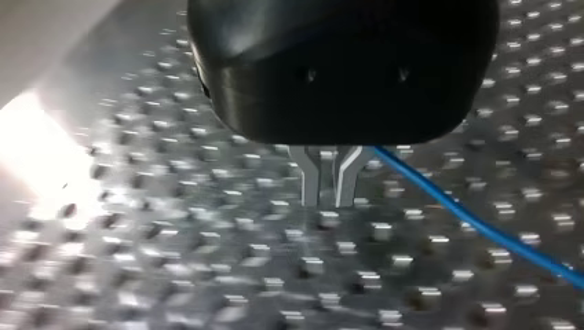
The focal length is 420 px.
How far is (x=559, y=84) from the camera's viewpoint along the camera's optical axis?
0.193 m

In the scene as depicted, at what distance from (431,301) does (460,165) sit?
60mm

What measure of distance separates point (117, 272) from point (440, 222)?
120mm

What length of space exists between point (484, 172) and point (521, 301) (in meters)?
0.053

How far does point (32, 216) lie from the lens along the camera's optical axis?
0.171 m

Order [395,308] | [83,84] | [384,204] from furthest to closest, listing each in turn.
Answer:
[83,84], [384,204], [395,308]

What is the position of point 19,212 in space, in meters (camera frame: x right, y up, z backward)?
(-0.114, -0.014, -0.173)

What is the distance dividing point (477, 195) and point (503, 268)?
0.030 meters

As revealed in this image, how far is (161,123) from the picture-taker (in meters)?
0.199

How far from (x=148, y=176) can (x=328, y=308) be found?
95 mm

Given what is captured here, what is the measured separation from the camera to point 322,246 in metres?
0.153

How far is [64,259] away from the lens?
0.519ft

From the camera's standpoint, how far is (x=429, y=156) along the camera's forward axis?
0.571 feet

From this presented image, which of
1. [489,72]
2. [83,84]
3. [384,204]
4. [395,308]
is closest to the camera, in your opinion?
[395,308]

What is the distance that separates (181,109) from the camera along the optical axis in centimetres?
20.4

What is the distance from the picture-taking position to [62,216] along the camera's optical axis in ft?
0.558

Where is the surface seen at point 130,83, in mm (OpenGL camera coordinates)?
(-87, 50, -219)

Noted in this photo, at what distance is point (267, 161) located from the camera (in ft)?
0.589

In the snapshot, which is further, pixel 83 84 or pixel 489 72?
pixel 83 84

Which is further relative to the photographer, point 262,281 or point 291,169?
point 291,169

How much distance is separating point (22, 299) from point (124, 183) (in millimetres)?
56

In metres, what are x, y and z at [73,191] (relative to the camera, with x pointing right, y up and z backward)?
(-0.094, -0.006, -0.177)

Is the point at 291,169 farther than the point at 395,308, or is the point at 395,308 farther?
the point at 291,169
